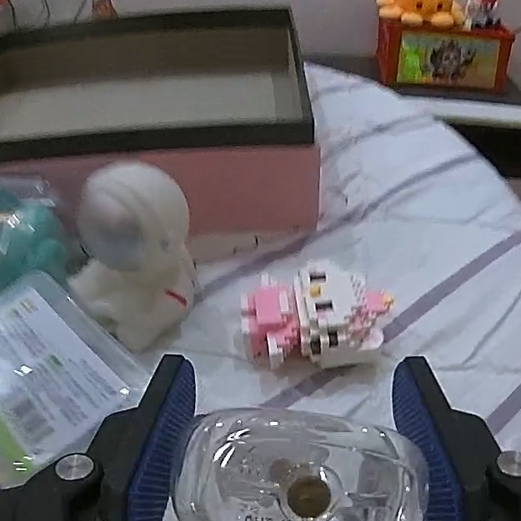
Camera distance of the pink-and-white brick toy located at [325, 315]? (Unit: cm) It's 18.5 centimeters away.
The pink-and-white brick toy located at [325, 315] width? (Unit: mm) The pink-and-white brick toy located at [325, 315]: about 56 millimeters.
